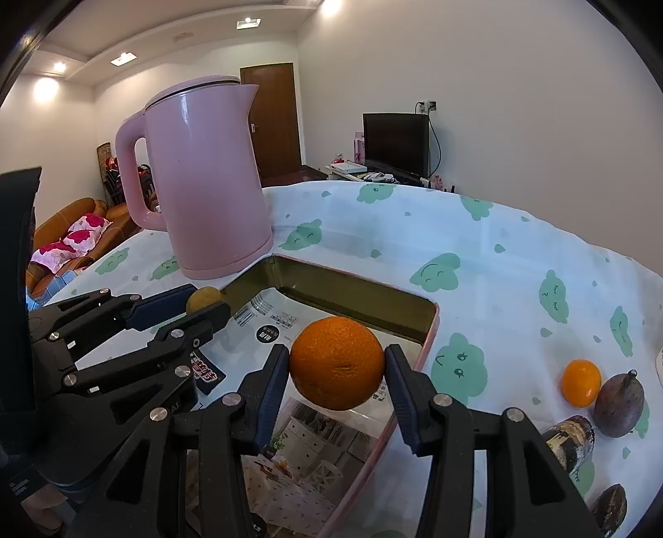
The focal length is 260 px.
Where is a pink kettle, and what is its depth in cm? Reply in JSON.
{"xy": [194, 126], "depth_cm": 18.5}
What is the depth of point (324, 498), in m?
0.101
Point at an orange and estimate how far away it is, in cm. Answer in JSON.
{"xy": [337, 357], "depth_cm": 10.2}
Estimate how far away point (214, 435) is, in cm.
5.7
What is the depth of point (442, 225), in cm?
27.5
